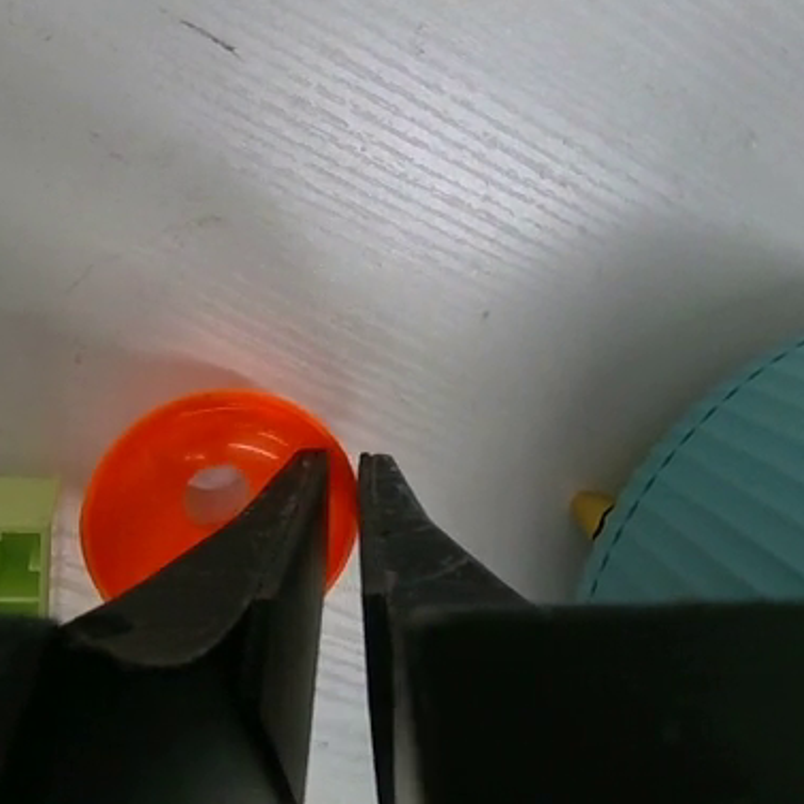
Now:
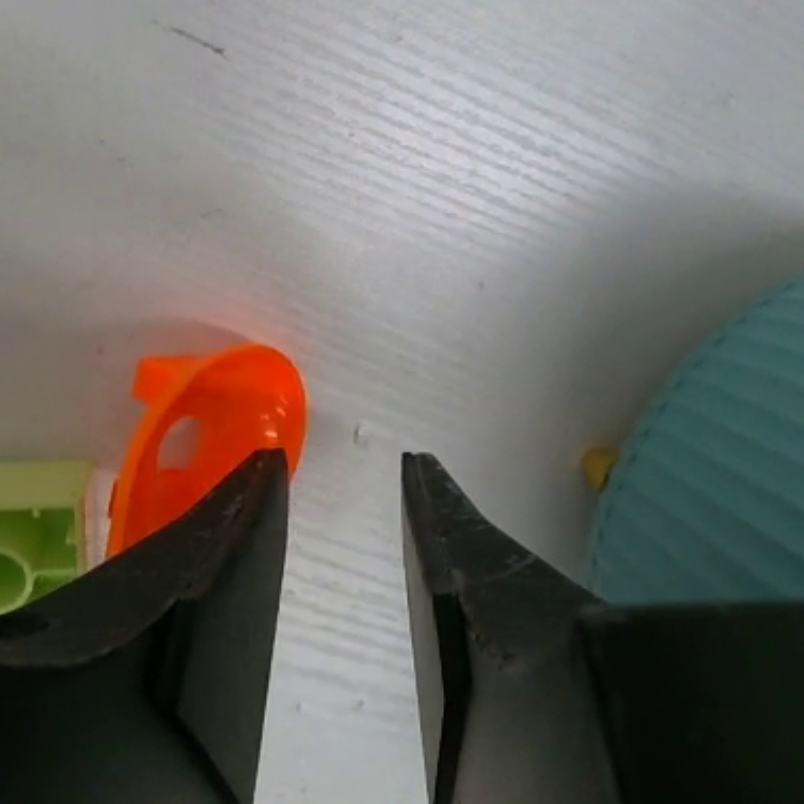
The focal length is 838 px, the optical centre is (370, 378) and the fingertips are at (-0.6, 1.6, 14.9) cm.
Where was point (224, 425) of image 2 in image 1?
[207, 449]
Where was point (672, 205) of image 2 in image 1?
[686, 246]
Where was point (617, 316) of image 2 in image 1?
[620, 357]
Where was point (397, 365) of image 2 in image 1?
[392, 393]
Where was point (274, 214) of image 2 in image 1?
[275, 226]
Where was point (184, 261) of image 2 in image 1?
[175, 269]
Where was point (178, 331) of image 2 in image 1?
[163, 344]
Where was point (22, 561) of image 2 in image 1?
out of view
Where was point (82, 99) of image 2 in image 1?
[77, 87]
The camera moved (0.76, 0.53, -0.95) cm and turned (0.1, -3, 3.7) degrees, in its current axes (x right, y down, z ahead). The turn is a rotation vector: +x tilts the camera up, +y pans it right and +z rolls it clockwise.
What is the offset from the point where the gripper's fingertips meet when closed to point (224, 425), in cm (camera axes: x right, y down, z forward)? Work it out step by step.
Match in image 1: (207, 449)
Lens distortion: small
Corrected for the turn = (207, 449) rotated by (-0.1, 3, -3.7) degrees = (257, 459)
Disparity in y = 459 - 425 = 34 px
Pixels from centre = 459 - 378 = 81 px
Depth = (focal length · move down - pixels from centre · move ahead) / disparity = (838 · 0.53 - 81 · (-0.95)) / 34 = (444.14 - (-76.95)) / 34 = 521.09 / 34 = 15.3 cm
Right of the camera = (x - centre x) · depth / focal length = (224 - 370) · 15.3 / 838 = -2.7 cm
Down from the camera = (y - centre y) · depth / focal length = (425 - 378) · 15.3 / 838 = 0.9 cm
From the fingertips = (right, down, depth) - fingertips = (-2.7, 0.9, 15.3) - (-0.6, 1.6, 14.9) = (-2.1, -0.7, 0.4) cm
Between the fingers? maybe
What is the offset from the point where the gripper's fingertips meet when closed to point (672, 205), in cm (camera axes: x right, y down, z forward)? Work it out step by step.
Match in image 1: (686, 246)
Lens distortion: small
Corrected for the turn = (686, 246) rotated by (-0.1, 3, -3.7) degrees = (728, 223)
Disparity in x = 728 - 672 = 56 px
Pixels from centre = 728 - 370 = 358 px
Depth = (focal length · move right - pixels from centre · move ahead) / disparity = (838 · 0.76 - 358 · (-0.95)) / 56 = (636.88 - (-340.1)) / 56 = 976.98 / 56 = 17.4 cm
Right of the camera = (x - centre x) · depth / focal length = (672 - 370) · 17.4 / 838 = 6.3 cm
Down from the camera = (y - centre y) · depth / focal length = (205 - 378) · 17.4 / 838 = -3.6 cm
From the fingertips = (right, down, depth) - fingertips = (6.3, -3.6, 17.4) - (-0.6, 1.6, 14.9) = (6.9, -5.2, 2.5) cm
Between the fingers? no
